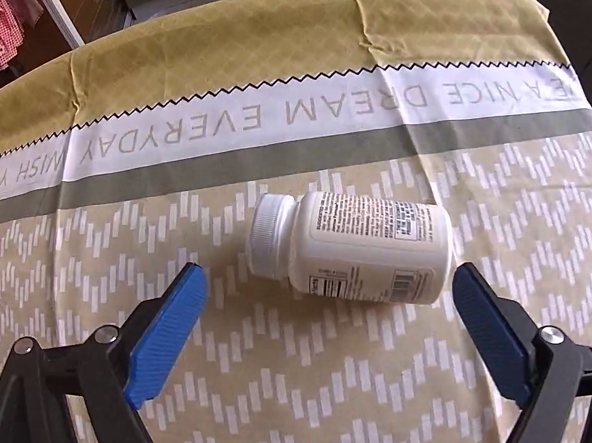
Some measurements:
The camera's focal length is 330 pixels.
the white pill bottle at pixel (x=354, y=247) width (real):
4 centimeters.
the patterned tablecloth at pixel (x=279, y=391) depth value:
14 centimeters.
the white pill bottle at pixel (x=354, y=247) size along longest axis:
8 centimeters.
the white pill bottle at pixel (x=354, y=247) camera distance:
12 centimeters.
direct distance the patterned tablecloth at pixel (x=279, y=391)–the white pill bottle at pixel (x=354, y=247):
9 centimeters.
